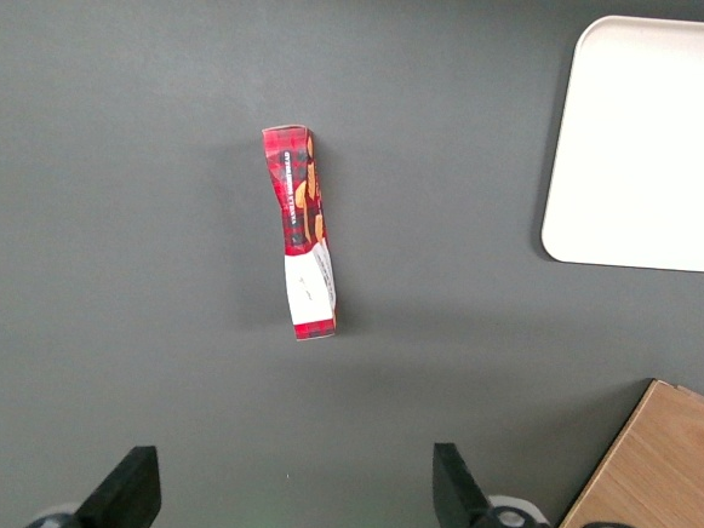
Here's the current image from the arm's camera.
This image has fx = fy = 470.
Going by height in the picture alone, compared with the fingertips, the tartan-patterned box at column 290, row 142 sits higher.
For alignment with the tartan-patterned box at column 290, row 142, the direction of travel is left.
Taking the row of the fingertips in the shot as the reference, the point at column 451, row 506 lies below it.
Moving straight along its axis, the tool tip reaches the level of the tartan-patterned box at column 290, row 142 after 30.8 centimeters.
